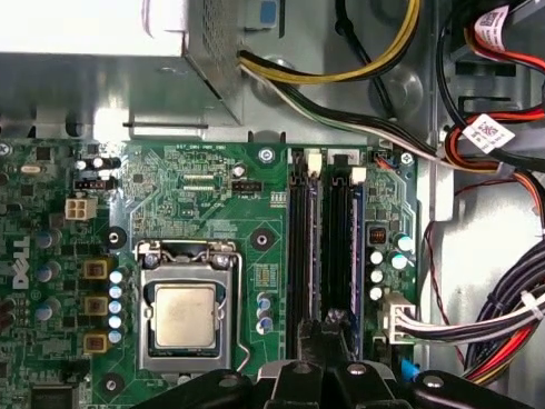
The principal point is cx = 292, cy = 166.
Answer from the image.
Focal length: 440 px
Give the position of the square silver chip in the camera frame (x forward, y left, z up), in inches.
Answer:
(8.6, 2.1, -3.0)
